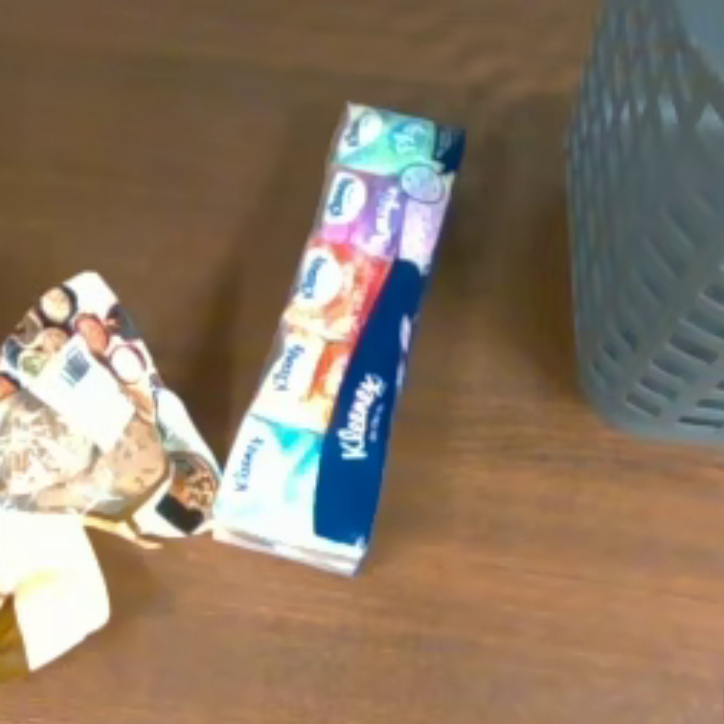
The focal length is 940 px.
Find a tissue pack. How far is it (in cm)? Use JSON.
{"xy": [343, 343], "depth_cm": 46.9}
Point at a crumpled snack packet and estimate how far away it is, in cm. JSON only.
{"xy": [15, 486], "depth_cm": 43.9}
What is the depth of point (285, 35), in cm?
65.5
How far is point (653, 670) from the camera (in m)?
0.450
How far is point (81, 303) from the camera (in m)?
0.455
